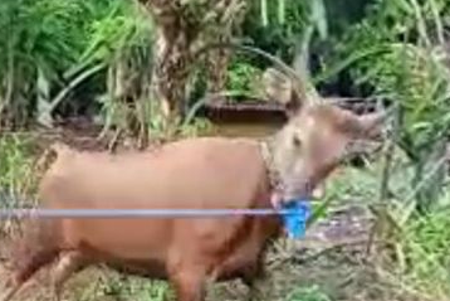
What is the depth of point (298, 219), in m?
8.23
